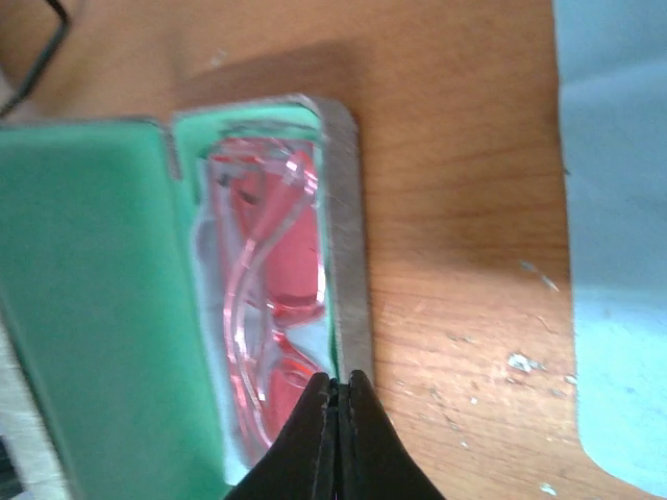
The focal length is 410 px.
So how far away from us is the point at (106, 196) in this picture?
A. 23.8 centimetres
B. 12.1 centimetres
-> B
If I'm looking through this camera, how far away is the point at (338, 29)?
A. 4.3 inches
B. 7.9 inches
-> A
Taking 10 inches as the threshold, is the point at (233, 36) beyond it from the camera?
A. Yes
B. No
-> B
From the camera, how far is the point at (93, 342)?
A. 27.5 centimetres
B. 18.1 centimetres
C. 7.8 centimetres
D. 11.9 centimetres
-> D
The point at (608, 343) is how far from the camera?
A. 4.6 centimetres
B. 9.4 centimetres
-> B
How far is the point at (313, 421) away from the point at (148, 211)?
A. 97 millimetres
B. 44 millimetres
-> A
